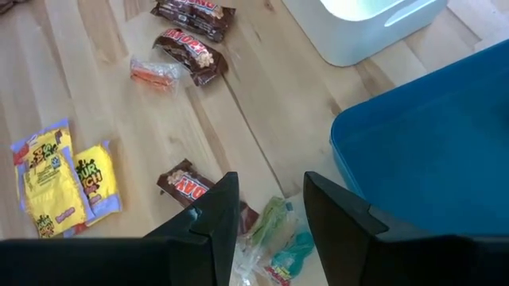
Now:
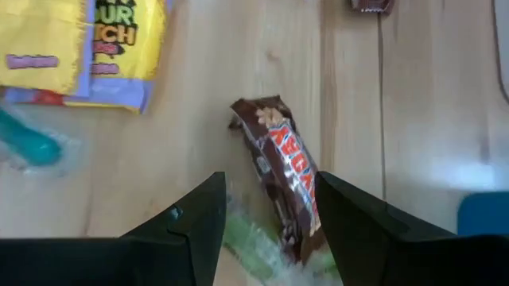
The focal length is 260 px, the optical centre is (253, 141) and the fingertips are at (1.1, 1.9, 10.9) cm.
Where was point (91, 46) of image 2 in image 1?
[84, 192]
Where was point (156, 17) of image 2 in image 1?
[106, 160]
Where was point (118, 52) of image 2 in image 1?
[97, 187]
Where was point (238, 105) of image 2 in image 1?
[159, 180]
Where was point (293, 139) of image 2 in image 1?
[190, 181]
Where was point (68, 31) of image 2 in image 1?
[72, 192]
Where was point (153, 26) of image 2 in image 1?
[107, 165]
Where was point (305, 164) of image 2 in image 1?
[202, 191]
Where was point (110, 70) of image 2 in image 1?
[98, 198]
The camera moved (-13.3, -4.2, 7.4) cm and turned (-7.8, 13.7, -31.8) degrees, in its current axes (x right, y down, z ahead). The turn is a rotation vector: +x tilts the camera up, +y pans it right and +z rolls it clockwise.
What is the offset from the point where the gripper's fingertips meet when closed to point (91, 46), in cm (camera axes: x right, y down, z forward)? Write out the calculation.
Same point in image 1: (84, 192)
Lens distortion: small
With the camera's turn undone = (84, 192) rotated by (7.8, -13.7, 31.8) degrees = (-14, 27)
Parallax in x = -14 - 91 = -105 px
Pixels from centre = -14 - 253 = -267 px
Depth = (focal length · move right - pixels from centre · move ahead) / parallax = (260 · (-13.3) - (-267) · 7.4) / (-105) = (-3458 - (-1975.8)) / (-105) = -1482.2 / (-105) = 14.1 cm
Right of the camera = (x - centre x) · depth / focal length = (91 - 253) · 14.1 / 260 = -8.8 cm
Down from the camera = (y - centre y) · depth / focal length = (46 - 141) · 14.1 / 260 = -5.2 cm
From the fingertips = (right, down, depth) - fingertips = (-8.8, -5.2, 14.1) - (1.1, 1.9, 10.9) = (-9.9, -7.1, 3.2) cm
Between the fingers? no
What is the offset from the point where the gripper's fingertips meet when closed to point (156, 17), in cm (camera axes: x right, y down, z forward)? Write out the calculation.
Same point in image 1: (106, 160)
Lens distortion: small
With the camera's turn undone = (106, 160) rotated by (7.8, -13.7, 31.8) degrees = (34, 9)
Parallax in x = 34 - 156 = -122 px
Pixels from centre = 34 - 253 = -219 px
Depth = (focal length · move right - pixels from centre · move ahead) / parallax = (260 · (-13.3) - (-219) · 7.4) / (-122) = (-3458 - (-1620.6)) / (-122) = -1837.4 / (-122) = 15.1 cm
Right of the camera = (x - centre x) · depth / focal length = (156 - 253) · 15.1 / 260 = -5.6 cm
Down from the camera = (y - centre y) · depth / focal length = (17 - 141) · 15.1 / 260 = -7.2 cm
From the fingertips = (right, down, depth) - fingertips = (-5.6, -7.2, 15.1) - (1.1, 1.9, 10.9) = (-6.7, -9.1, 4.2) cm
Between the fingers? no
